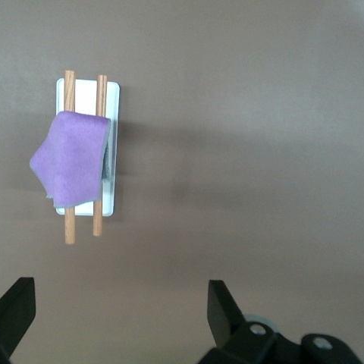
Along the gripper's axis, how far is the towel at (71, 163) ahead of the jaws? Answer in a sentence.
It's 237 millimetres.
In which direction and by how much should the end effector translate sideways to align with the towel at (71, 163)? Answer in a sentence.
I'd say 83 millimetres to the left.
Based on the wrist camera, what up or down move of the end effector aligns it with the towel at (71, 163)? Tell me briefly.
Looks like 71 millimetres up.
